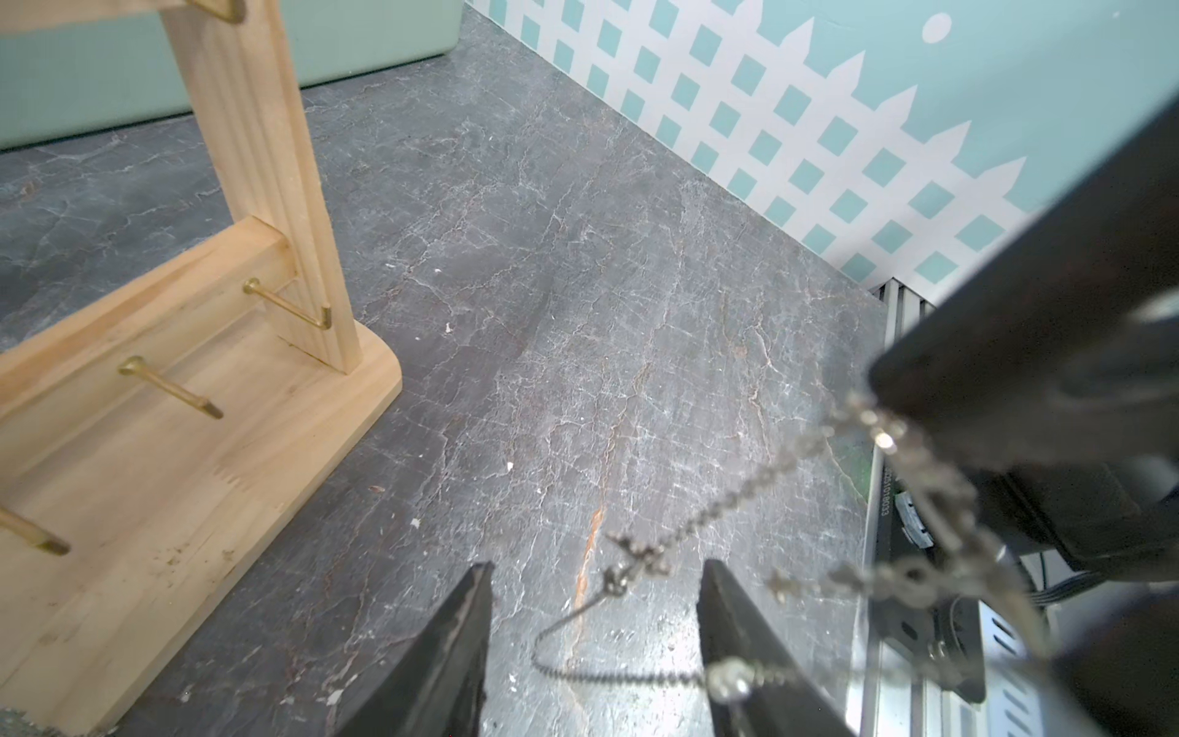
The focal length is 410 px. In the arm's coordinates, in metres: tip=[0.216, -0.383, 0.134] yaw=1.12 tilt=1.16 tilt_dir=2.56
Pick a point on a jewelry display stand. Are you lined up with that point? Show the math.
Jewelry display stand: pixel (161, 436)
Where the gripper would land if lowered straight down: (513, 648)
Offset right in the image ≈ -0.162 m
Offset up in the image ≈ 0.065 m
Image right, in the arm's axes = (cos(yaw), sin(yaw)) = (cos(1.12), sin(1.12)) = (0.436, 0.900)
Image up, in the arm's axes = (-sin(yaw), cos(yaw)) = (-0.900, 0.436)
Move = offset right × image right + offset up × image up = -0.162 × (0.436, 0.900) + 0.065 × (-0.900, 0.436) = (-0.129, -0.117) m
Target = tip + move = (0.216, -0.383) + (-0.129, -0.117) = (0.087, -0.500) m
Length of the move = √((-0.129)² + (-0.117)²) = 0.174 m
Lined up (within 0.02 m)? 0.174 ≥ 0.02, so no
